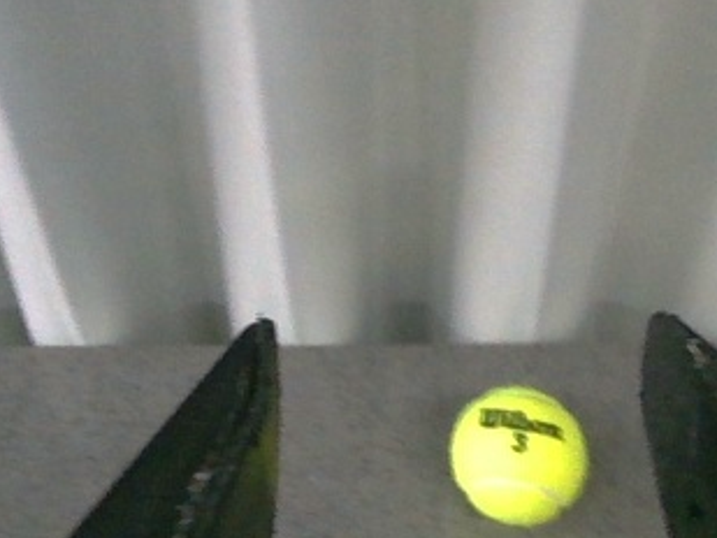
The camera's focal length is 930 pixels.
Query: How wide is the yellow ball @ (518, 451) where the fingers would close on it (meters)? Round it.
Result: 0.07 m.
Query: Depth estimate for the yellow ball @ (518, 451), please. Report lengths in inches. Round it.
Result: 19 in.
